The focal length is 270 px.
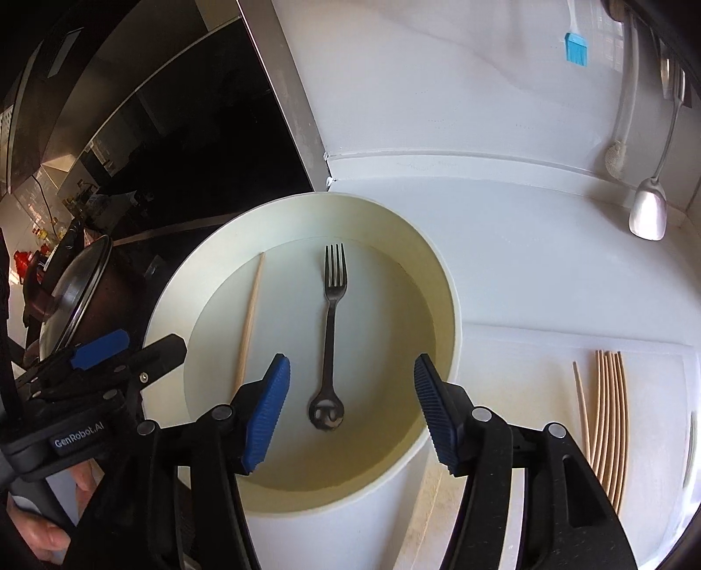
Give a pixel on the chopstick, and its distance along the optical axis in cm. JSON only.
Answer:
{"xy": [250, 325], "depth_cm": 25.8}

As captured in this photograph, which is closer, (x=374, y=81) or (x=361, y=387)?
(x=361, y=387)

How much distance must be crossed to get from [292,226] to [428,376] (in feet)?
0.80

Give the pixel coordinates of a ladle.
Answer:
[649,211]

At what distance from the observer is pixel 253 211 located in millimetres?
271

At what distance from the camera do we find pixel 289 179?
33.7cm

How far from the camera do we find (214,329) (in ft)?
0.88

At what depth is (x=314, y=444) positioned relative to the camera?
0.19 m

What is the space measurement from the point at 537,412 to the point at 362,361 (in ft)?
0.52

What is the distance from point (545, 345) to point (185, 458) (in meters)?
0.26

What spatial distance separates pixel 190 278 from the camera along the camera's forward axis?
266 millimetres

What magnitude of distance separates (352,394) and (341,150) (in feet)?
1.12

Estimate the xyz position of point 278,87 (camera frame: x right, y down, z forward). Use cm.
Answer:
(-8.5, -24.2, 23.0)

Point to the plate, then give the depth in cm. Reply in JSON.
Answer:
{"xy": [443, 281], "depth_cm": 18.2}

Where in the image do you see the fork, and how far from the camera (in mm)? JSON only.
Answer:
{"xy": [333, 316], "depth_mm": 244}

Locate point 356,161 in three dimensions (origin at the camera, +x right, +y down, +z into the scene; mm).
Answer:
(7, -206, 370)

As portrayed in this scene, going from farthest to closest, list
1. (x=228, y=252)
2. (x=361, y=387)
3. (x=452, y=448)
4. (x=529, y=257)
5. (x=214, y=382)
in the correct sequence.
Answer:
(x=228, y=252), (x=529, y=257), (x=214, y=382), (x=361, y=387), (x=452, y=448)

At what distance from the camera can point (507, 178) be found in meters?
0.32

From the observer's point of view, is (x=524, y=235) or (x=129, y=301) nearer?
(x=129, y=301)

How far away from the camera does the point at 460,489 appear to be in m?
0.15

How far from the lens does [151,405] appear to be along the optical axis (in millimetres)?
179

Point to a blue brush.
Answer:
(576,46)
